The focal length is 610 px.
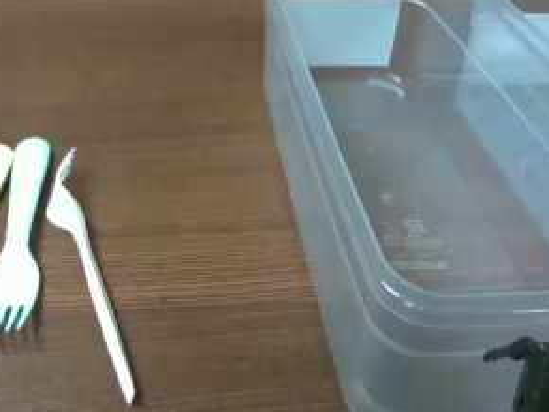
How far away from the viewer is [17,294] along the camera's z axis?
0.29 metres

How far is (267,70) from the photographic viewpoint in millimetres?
444

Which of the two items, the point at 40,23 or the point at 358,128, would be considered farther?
the point at 40,23

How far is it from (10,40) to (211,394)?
37.2 centimetres

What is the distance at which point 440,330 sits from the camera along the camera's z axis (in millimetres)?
197

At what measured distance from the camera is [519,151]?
1.215 ft

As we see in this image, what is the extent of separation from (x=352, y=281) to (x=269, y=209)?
0.501ft

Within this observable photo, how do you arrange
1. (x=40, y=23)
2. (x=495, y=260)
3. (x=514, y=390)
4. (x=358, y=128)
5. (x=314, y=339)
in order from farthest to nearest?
(x=40, y=23)
(x=358, y=128)
(x=495, y=260)
(x=314, y=339)
(x=514, y=390)

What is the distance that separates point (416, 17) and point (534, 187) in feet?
0.53

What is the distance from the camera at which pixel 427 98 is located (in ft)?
1.51

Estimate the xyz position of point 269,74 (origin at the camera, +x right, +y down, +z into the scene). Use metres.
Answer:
(-0.004, -0.095, 0.433)

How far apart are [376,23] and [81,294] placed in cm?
29.4

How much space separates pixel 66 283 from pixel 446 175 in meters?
0.24

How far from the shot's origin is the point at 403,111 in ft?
1.49

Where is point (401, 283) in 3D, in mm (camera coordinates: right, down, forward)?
(39, 24, 197)

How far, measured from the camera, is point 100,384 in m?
0.27

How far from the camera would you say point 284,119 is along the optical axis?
15.13 inches

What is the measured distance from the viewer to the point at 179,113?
431 millimetres

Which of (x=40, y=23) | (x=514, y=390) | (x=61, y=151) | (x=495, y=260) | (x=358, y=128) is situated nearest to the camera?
(x=514, y=390)

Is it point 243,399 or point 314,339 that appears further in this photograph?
point 314,339

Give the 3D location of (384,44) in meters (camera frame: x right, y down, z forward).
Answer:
(0.084, -0.125, 0.468)

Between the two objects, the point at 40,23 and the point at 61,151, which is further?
the point at 40,23

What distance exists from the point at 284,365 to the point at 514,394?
96 mm
